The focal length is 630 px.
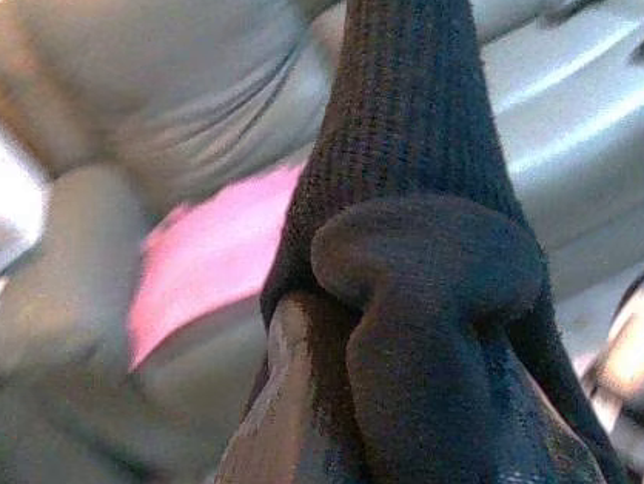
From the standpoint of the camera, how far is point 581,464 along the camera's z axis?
2.39 inches

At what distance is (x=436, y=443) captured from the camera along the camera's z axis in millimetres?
56

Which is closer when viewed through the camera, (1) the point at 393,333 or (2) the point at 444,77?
(1) the point at 393,333

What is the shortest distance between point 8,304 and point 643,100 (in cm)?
109.1

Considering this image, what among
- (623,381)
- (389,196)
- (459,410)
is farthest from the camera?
(623,381)

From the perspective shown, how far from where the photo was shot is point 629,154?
103.0 cm

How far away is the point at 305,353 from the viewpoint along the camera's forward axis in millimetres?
67

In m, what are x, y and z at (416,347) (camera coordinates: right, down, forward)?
(0.009, 0.010, 0.061)

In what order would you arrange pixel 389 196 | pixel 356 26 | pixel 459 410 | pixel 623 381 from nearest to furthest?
1. pixel 459 410
2. pixel 389 196
3. pixel 356 26
4. pixel 623 381

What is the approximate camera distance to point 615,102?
1.023 m

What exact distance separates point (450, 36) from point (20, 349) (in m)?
1.045

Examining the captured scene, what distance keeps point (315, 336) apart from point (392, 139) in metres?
0.033

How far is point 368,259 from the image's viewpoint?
71 mm

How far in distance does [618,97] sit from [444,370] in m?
1.104

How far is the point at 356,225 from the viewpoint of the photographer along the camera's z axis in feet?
0.251

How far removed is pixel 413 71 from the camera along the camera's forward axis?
0.096 m

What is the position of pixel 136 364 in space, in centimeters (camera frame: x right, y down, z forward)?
(-30.5, 20.2, 102.5)

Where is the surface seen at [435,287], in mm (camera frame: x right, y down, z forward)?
(12, 5, 67)

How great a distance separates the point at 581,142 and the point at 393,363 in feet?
3.462

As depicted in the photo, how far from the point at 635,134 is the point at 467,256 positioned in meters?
1.078

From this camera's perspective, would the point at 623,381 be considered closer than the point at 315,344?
No

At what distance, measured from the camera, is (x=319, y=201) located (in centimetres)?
9.0
